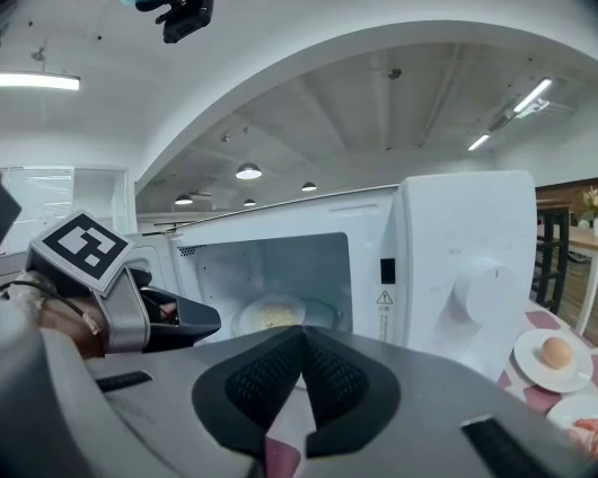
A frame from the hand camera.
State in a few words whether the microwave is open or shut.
It is open.

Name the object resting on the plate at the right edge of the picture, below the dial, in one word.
Egg

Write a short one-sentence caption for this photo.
A robot gripper faces a white microwave with a plate of food inside, in a bright room with an arched opening.

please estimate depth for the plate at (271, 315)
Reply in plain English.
I'd estimate 30.7 centimetres.

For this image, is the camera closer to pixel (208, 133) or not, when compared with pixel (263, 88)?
no

